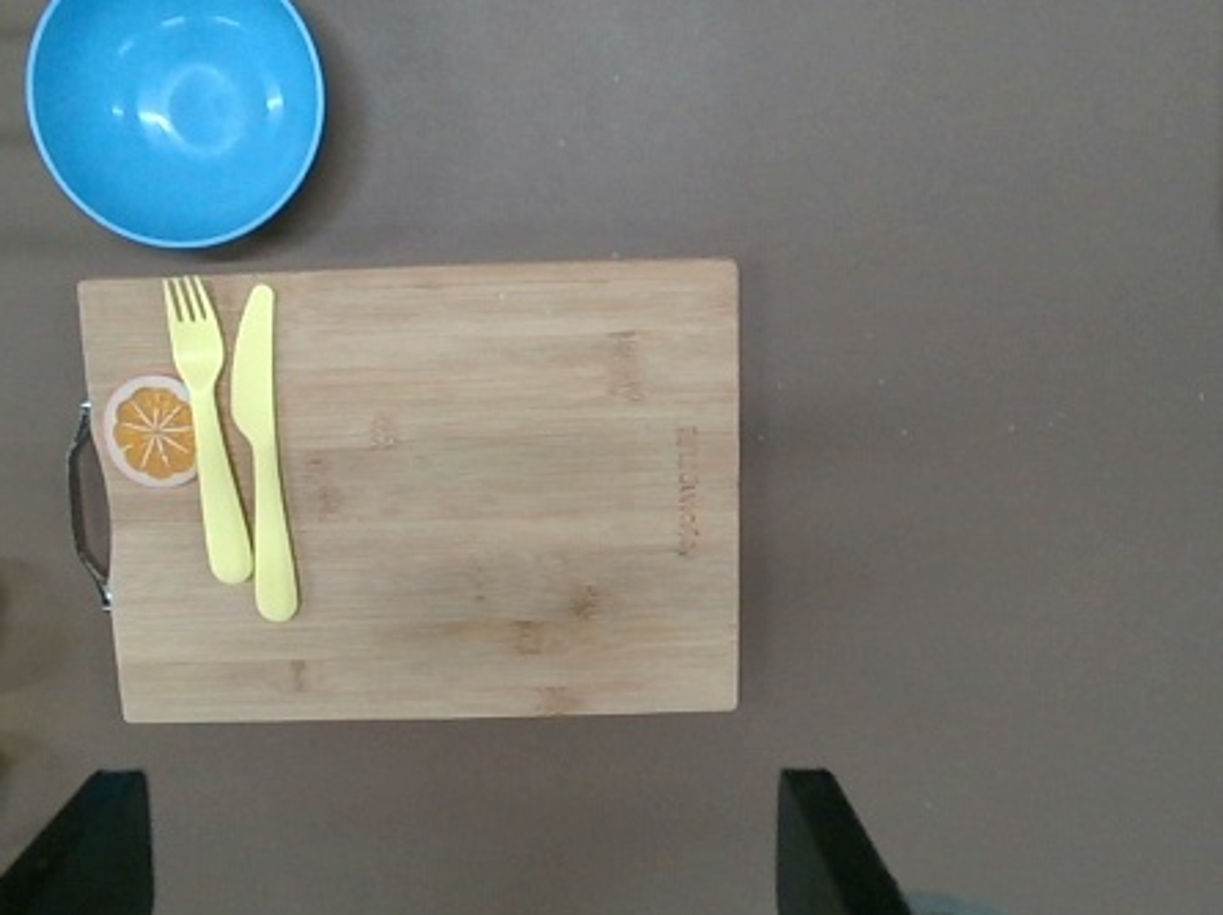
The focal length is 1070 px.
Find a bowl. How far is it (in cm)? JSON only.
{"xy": [174, 75], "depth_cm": 50.8}
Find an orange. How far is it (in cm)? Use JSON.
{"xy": [149, 427], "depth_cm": 53.8}
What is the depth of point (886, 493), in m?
0.55
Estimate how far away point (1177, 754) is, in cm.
57.4
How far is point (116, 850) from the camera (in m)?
0.14
